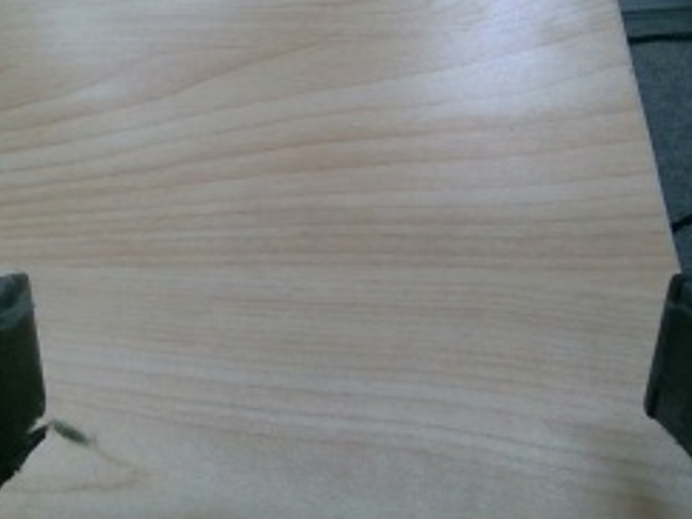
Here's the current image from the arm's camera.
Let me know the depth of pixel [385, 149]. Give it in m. Maybe 0.160m.
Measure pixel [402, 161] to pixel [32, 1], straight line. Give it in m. 0.177m or so.
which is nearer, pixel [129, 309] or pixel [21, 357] That would be pixel [21, 357].
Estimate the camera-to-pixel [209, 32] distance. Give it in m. Looks like 0.203m.
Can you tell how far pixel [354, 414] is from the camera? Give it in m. Its depth is about 0.118m.
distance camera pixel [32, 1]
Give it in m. Approximately 0.235m.
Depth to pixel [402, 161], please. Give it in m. 0.156m.
